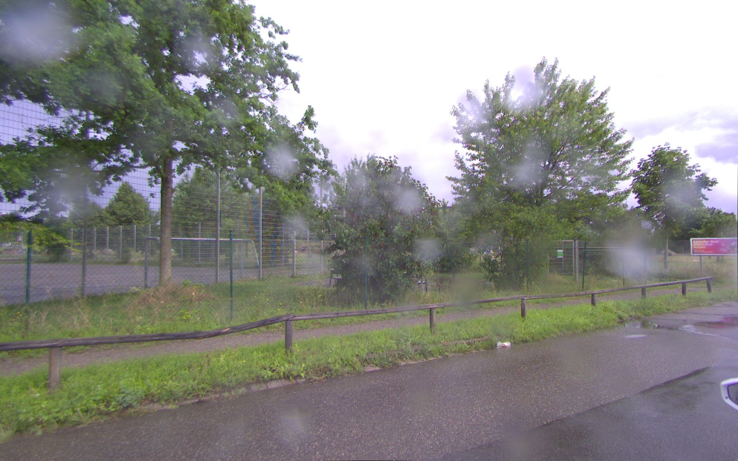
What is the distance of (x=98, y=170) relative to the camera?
10.6 metres

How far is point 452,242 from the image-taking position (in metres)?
24.0

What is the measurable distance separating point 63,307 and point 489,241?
43.1 feet

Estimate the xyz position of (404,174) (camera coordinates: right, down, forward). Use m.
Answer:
(0.94, -1.62, 10.81)

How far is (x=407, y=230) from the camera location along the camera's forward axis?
30.9 feet

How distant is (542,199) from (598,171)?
9.07 ft

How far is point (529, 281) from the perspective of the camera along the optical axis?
14273 millimetres

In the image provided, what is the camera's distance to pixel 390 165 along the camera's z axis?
10623 mm

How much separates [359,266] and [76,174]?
693 cm

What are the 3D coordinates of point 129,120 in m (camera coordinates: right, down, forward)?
(-5.28, -2.36, 8.24)

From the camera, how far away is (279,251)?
3109 cm

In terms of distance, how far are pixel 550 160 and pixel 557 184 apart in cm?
132

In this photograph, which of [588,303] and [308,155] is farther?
[308,155]

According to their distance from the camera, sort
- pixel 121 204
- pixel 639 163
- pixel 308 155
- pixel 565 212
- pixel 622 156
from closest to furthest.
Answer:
pixel 308 155 < pixel 622 156 < pixel 565 212 < pixel 639 163 < pixel 121 204

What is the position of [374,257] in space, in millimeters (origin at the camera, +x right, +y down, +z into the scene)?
(79, 614, 10043)

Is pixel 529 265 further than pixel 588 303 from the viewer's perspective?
Yes

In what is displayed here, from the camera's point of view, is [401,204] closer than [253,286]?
Yes

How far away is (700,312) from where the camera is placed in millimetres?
9107

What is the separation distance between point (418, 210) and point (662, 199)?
53.1 feet

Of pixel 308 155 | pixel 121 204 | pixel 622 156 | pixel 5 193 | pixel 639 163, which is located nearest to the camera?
pixel 5 193

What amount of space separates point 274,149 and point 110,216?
146 ft

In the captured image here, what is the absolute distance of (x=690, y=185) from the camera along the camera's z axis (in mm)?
20067

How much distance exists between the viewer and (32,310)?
8960mm
